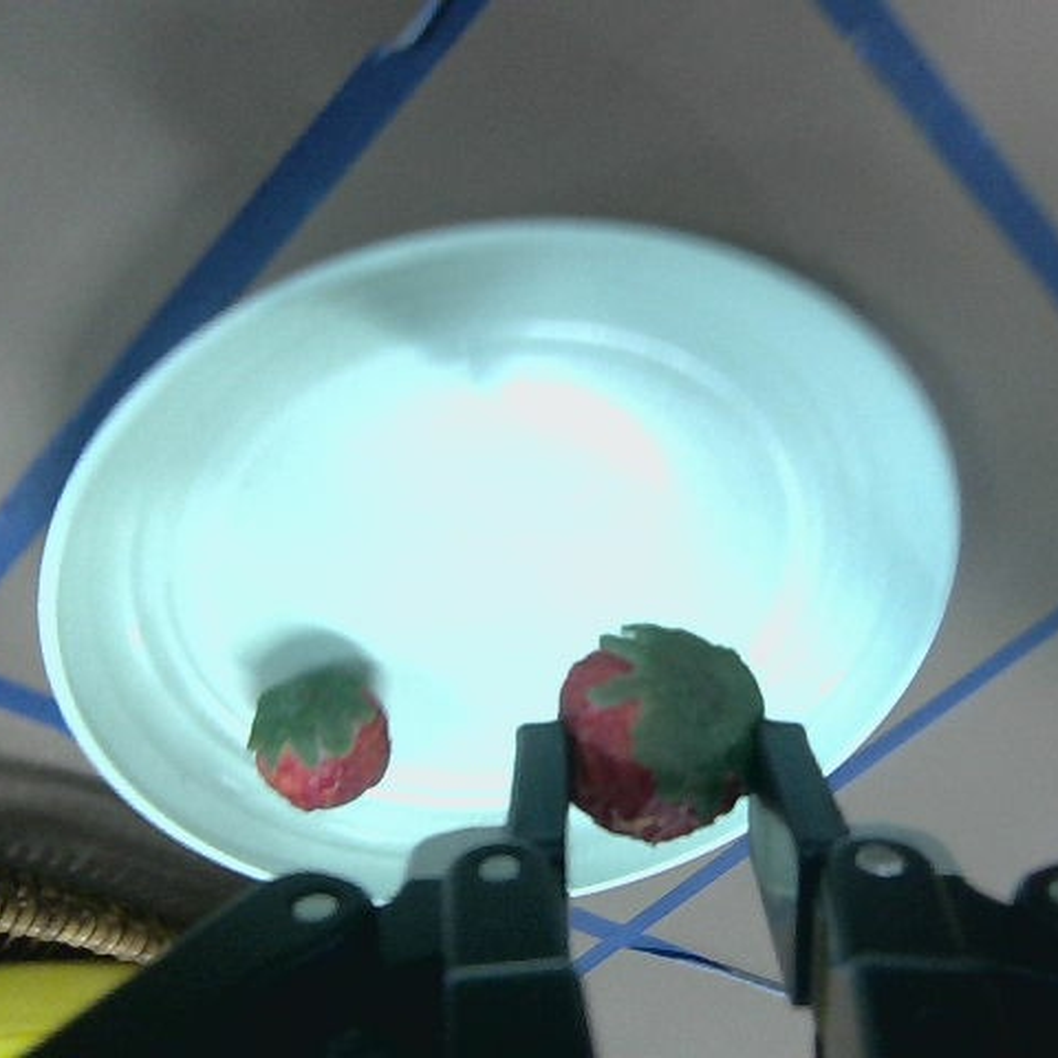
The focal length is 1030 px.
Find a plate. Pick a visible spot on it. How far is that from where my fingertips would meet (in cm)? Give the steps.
Where the fingertips would meet: at (663, 776), depth ≈ 15.9 cm
Plate: at (468, 450), depth ≈ 21.5 cm
Forward = object depth − fingertip depth = 21.5 − 15.9 = 5.6 cm
Right of the fingertips ≈ -3.7 cm
Down from the fingertips ≈ -5.4 cm
Straight-line distance = √(forward² + right² + down²) = √(5.6² + (-3.7)² + (-5.4)²) = 8.6 cm
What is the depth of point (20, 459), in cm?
20.3
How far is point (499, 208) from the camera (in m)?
0.192
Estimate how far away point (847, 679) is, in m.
0.267
